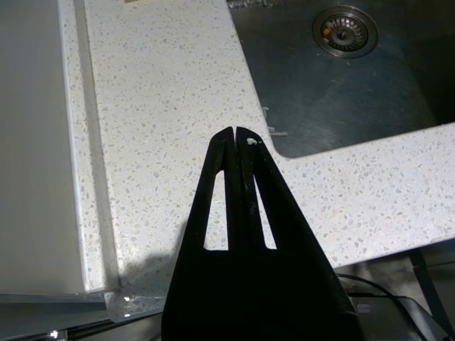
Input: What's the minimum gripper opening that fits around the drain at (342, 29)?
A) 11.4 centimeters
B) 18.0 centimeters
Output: A)
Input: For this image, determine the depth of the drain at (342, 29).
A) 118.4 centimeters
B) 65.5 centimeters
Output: B)
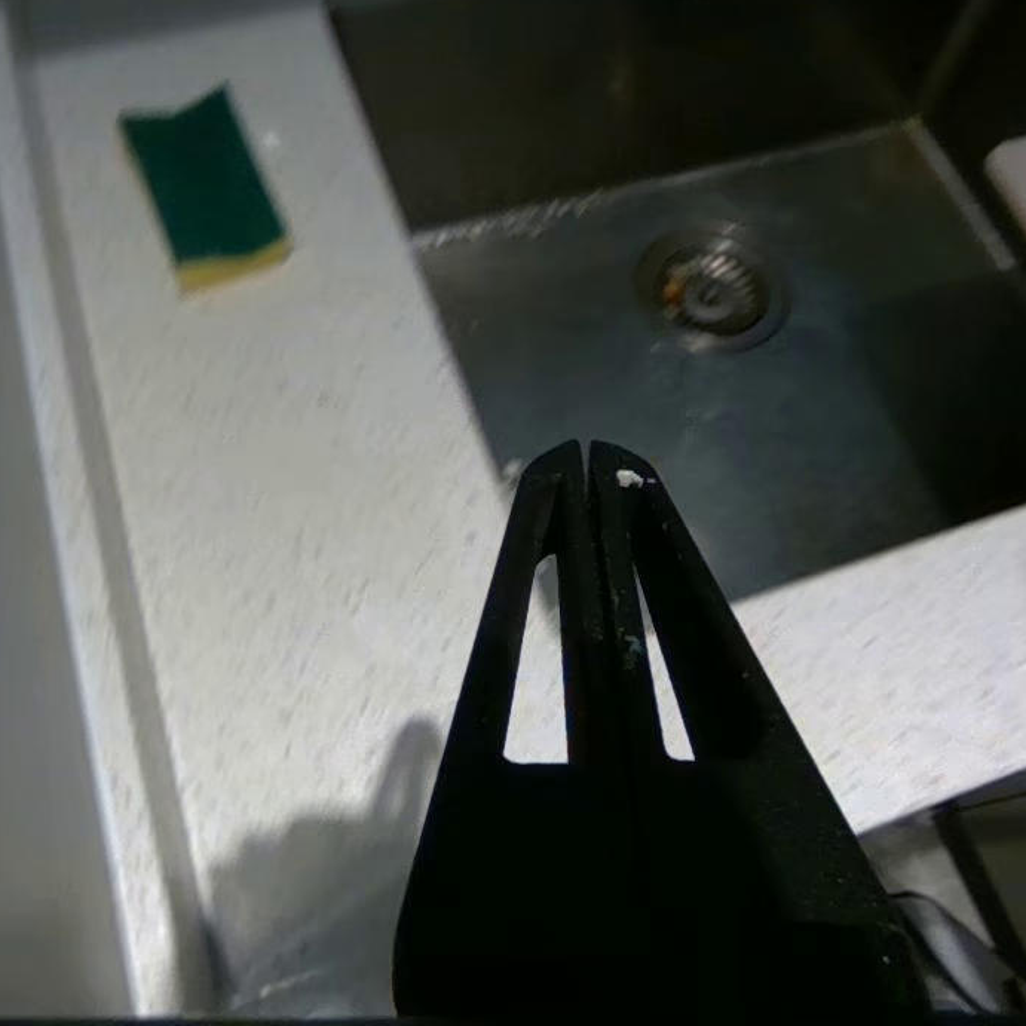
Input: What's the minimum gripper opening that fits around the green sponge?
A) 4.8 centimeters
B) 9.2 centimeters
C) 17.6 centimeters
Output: A)
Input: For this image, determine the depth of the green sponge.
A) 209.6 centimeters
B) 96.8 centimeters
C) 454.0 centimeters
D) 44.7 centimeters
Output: D)
